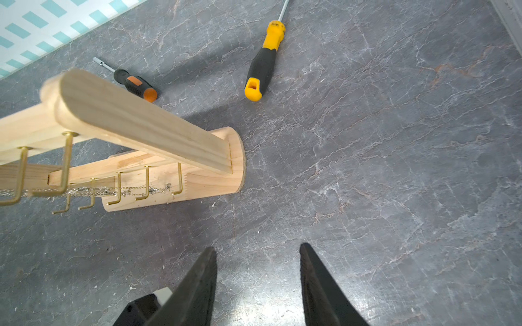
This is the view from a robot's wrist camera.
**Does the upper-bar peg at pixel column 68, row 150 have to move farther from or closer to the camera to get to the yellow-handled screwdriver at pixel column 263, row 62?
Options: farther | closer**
farther

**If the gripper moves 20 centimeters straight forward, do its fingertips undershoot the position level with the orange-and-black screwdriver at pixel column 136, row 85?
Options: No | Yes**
Yes

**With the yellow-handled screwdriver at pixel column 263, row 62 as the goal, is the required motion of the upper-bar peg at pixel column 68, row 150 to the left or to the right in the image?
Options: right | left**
right

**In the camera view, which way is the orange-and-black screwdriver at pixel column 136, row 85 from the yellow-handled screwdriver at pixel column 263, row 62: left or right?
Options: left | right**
left

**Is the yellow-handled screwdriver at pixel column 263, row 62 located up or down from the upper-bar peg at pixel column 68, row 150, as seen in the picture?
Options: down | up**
up

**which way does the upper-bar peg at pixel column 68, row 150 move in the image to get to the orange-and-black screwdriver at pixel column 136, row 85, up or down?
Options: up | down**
up

